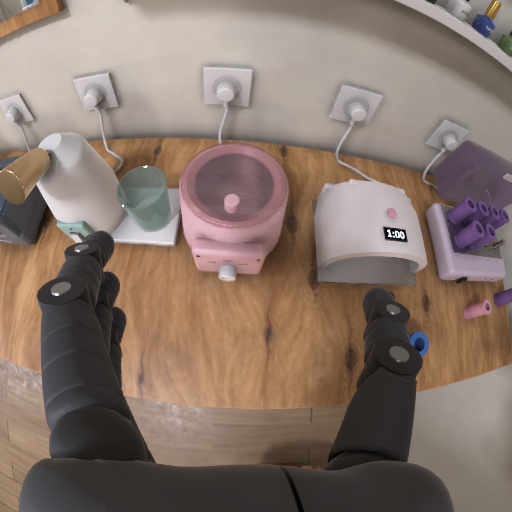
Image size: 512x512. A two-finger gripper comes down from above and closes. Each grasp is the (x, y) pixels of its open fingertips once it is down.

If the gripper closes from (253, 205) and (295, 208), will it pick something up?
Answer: Yes

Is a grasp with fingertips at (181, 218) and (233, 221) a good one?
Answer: No

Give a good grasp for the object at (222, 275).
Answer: [[256, 206], [293, 209]]

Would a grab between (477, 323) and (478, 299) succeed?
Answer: Yes

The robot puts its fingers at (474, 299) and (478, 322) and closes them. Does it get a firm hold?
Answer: Yes

